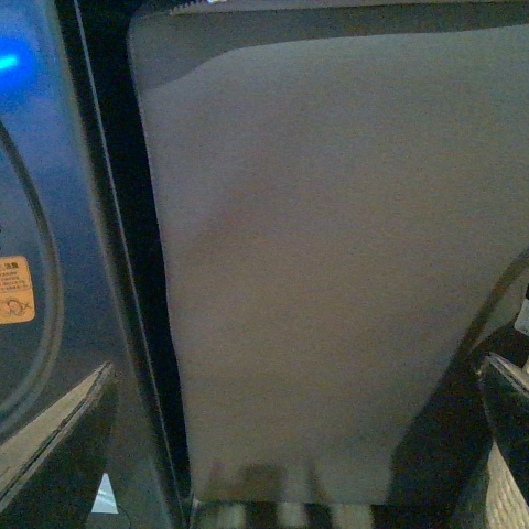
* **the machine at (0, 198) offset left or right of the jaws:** 18.3 cm to the left
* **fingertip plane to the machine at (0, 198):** 20.8 cm
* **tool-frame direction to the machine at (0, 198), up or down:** down
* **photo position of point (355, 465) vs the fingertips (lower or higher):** lower
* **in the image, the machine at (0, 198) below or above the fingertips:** above
